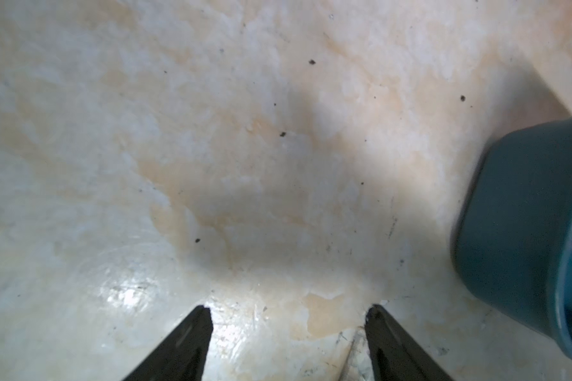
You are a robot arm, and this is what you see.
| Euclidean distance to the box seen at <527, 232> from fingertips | 15.8 centimetres. |
